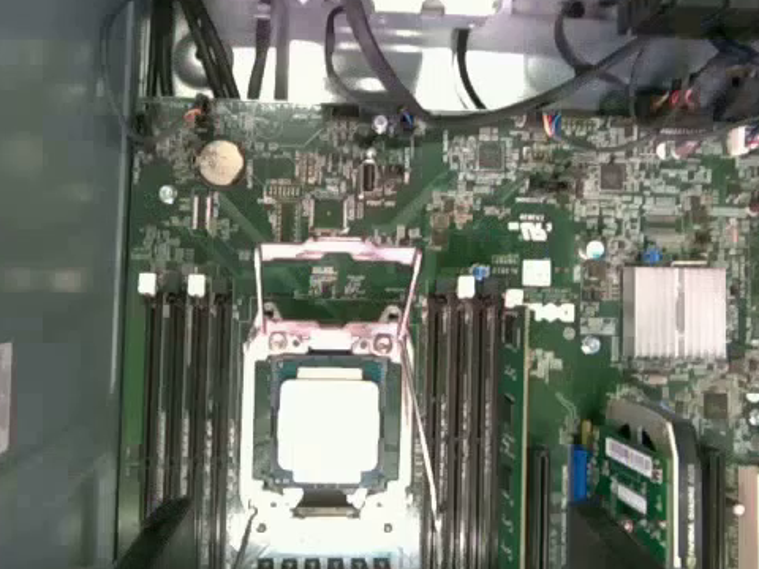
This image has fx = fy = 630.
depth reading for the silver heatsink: 282 mm
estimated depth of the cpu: 265 mm
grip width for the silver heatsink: 47 mm
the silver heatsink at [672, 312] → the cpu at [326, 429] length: 164 mm
